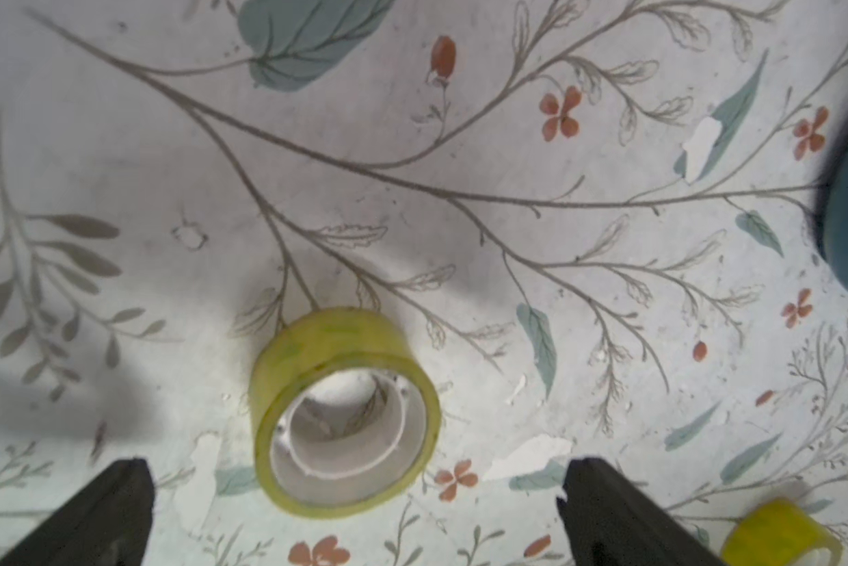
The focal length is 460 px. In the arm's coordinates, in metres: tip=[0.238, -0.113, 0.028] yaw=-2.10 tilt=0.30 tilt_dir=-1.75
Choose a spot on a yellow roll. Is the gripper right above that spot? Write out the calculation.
Yellow roll: pixel (346, 410)
Where the gripper would land: (344, 398)
Gap right in the picture ≈ 0.001 m
Gap up in the picture ≈ -0.003 m
Picture right, in the arm's axes = (cos(yaw), sin(yaw)) = (cos(-2.10), sin(-2.10)) = (-0.505, -0.863)
Picture up, in the arm's axes = (-sin(yaw), cos(yaw)) = (0.863, -0.505)
Move = gap right × picture right + gap up × picture up = 0.001 × (-0.505, -0.863) + (-0.003) × (0.863, -0.505) = (-0.003, 0.001) m
Target = tip + move = (0.238, -0.113) + (-0.003, 0.001) = (0.235, -0.112) m
Distance to move = √((-0.003)² + 0.001²) = 0.003 m
Lined up (within 0.02 m)? 0.003 < 0.02, so yes
